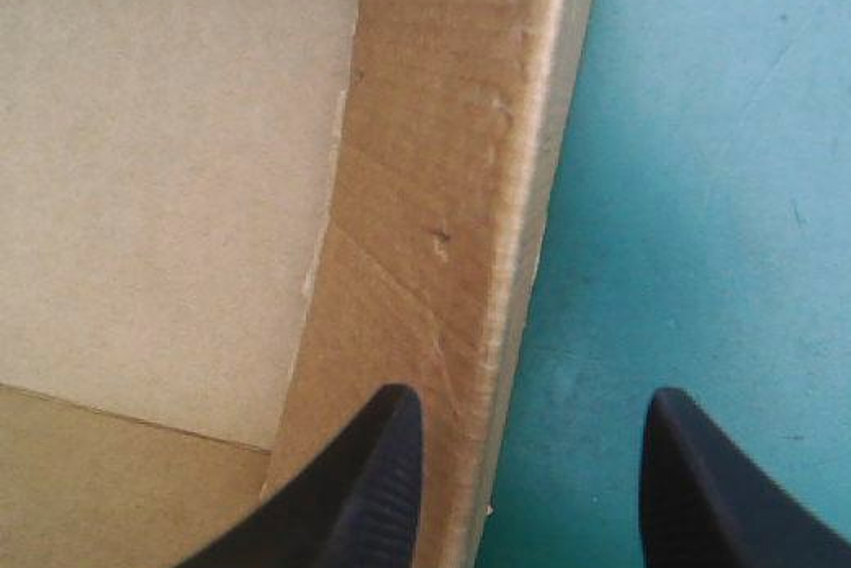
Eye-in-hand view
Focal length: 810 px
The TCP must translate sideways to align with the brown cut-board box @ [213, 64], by 9.3cm left.
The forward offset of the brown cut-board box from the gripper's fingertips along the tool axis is 13.9cm.
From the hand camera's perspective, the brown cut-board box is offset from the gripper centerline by 3.5cm up.
